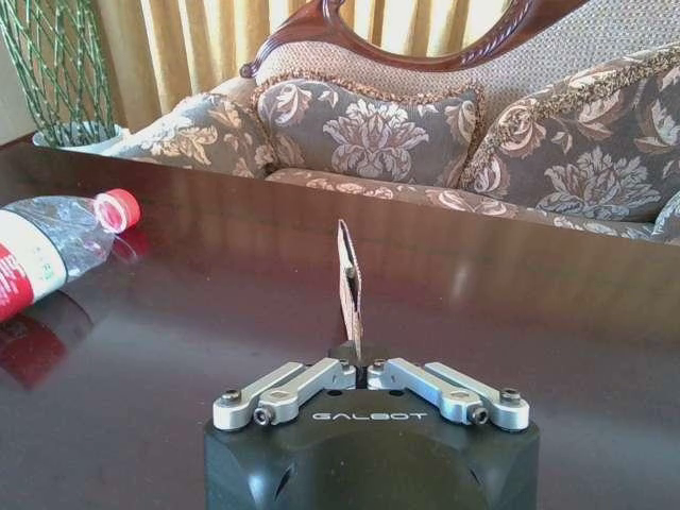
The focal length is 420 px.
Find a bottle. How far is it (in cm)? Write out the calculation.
Position in the image: (55, 238)
Opposite edges: (32, 199), (77, 277)
Size in pixels = √((77 − 32)² + (277 − 199)²) = 90 px
Physical size ≈ 6.3 cm
Distance = focal length × physical size ÷ size in pixels = 420 × 6.3 ÷ 90 = 29.4 cm
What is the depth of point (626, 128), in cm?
109.6
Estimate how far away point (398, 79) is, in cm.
135.8
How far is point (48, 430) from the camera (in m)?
0.212
